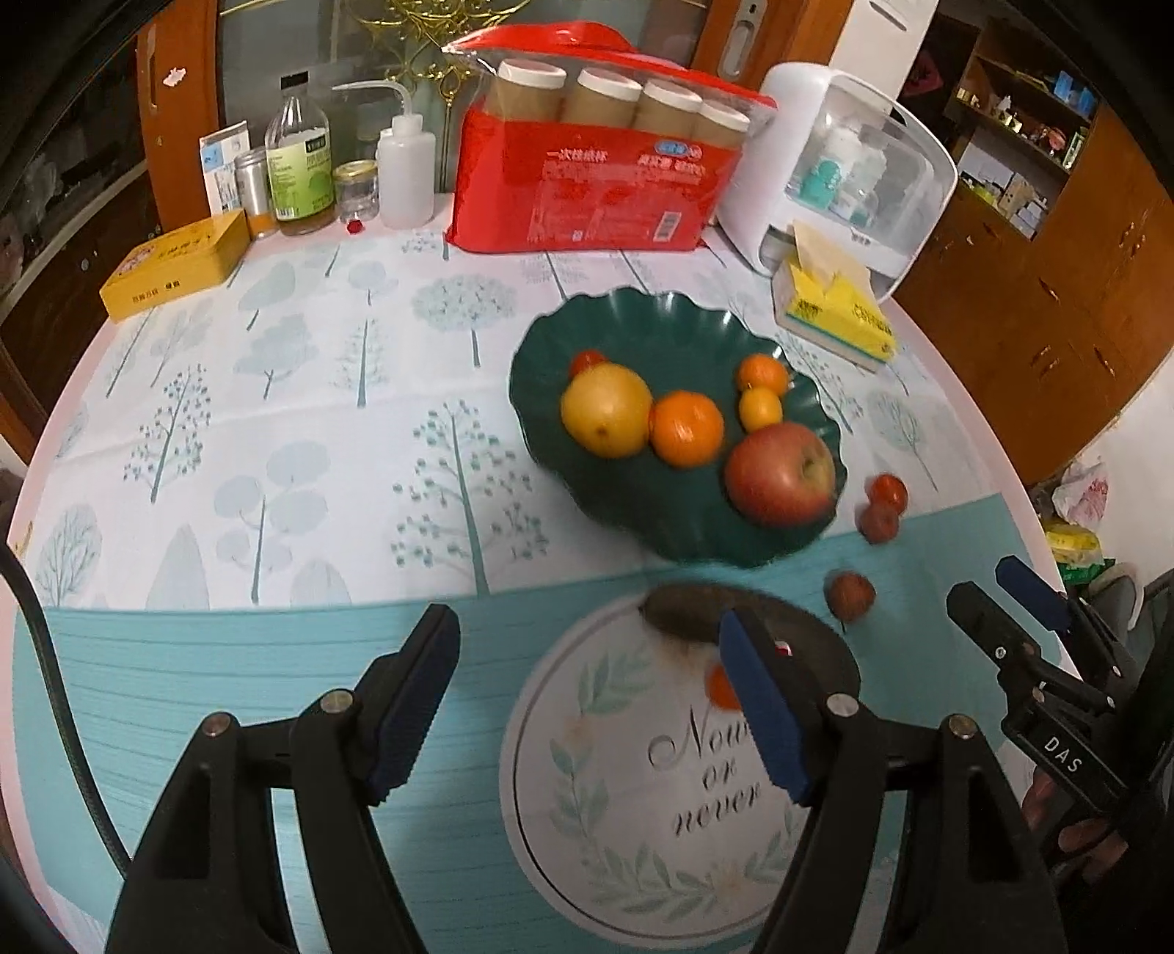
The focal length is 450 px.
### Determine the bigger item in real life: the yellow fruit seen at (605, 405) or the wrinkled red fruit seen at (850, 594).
The yellow fruit

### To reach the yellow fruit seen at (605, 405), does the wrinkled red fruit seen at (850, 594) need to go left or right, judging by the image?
Left

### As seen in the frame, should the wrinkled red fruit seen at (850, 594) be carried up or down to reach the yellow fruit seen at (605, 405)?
Up

